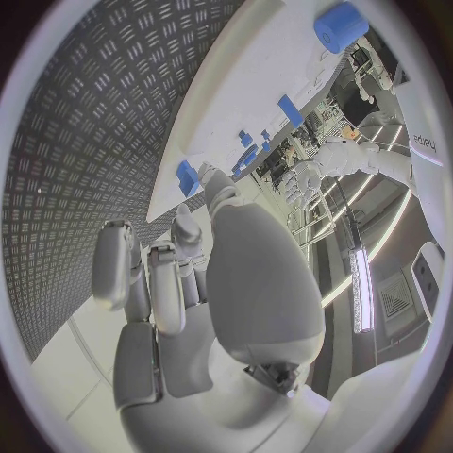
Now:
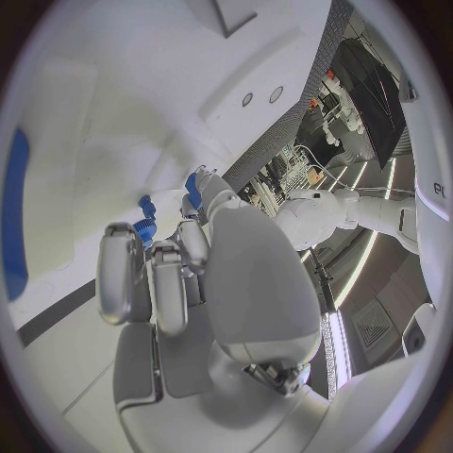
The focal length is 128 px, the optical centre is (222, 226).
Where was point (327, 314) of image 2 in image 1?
[355, 251]
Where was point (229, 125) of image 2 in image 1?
[299, 100]
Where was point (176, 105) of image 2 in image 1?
[290, 95]
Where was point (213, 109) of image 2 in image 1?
[298, 96]
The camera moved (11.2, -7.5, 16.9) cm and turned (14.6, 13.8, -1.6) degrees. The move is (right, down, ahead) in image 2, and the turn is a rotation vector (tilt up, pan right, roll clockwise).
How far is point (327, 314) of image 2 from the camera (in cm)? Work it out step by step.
Same point in image 1: (355, 251)
Lens distortion: too large to triangulate
Depth ≈ 45.7 cm
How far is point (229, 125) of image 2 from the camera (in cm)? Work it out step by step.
Same point in image 1: (299, 100)
Lens distortion: too large to triangulate
Depth ≈ 12.0 cm
